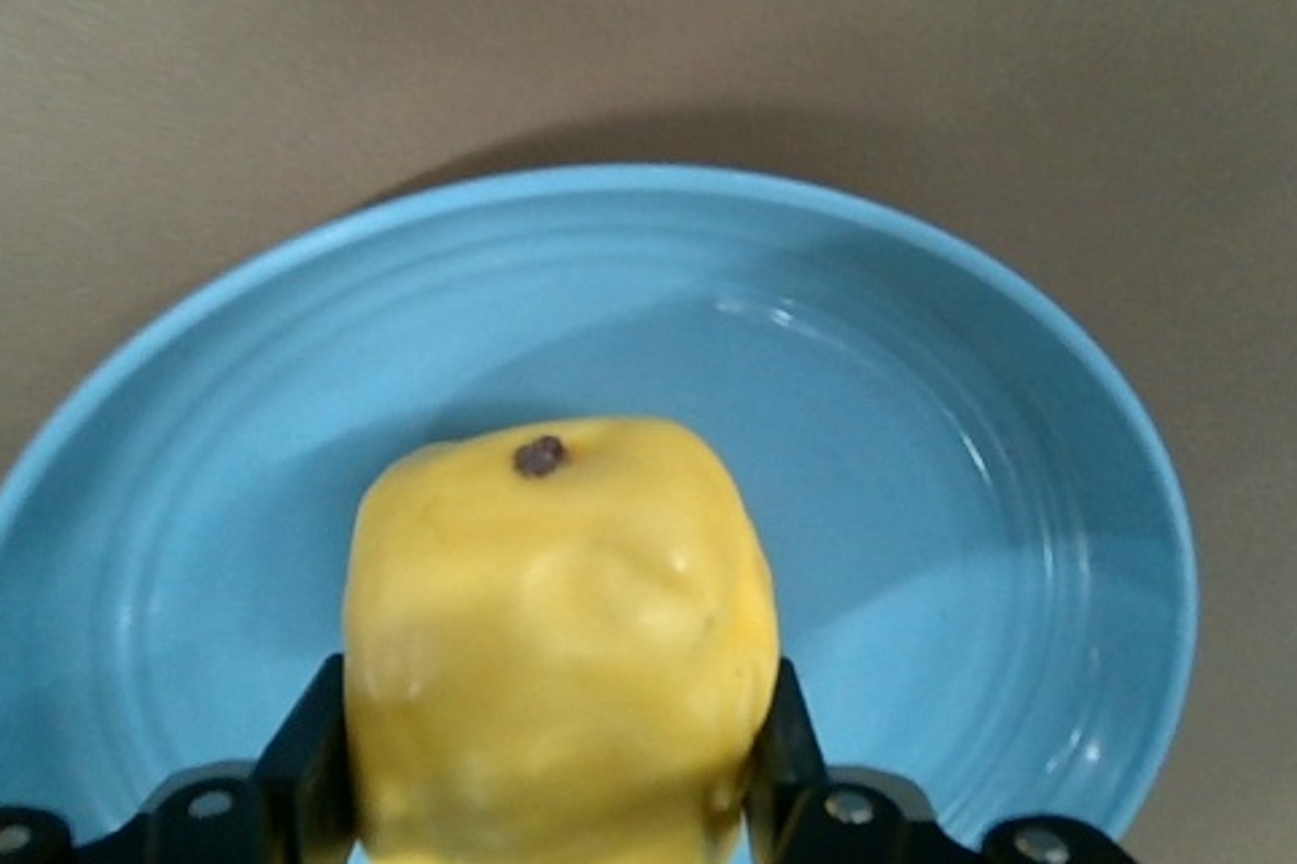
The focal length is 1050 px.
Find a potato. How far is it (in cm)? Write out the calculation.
Location: (561, 606)
Opposite edges: (349, 714), (775, 675)
Apparent size = sqrt((775 - 349)**2 + (714 - 675)**2) = 428 px
Actual size ~ 5.5 cm
Distance = focal length * actual size / apparent size = 1050 * 5.5 / 428 = 13.5 cm
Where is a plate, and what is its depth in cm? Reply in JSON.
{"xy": [951, 464], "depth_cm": 17.8}
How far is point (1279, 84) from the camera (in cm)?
16.8
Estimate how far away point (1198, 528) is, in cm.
20.1
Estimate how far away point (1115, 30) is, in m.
0.161
